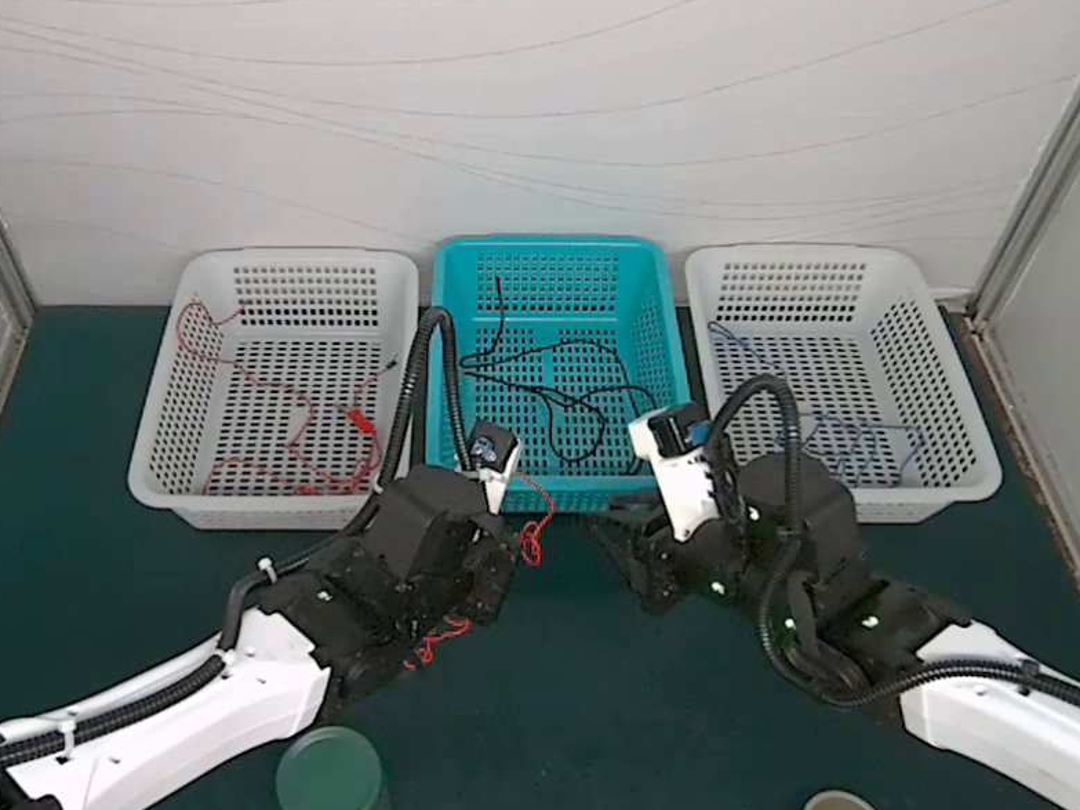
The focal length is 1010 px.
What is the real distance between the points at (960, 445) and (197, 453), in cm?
78.7
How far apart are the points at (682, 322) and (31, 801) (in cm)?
81.8
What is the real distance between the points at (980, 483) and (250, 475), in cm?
72.6
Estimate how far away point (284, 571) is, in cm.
64.8
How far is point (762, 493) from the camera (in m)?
0.631
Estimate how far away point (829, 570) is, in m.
0.623
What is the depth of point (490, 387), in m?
1.170
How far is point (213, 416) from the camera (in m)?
1.121
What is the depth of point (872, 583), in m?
0.652
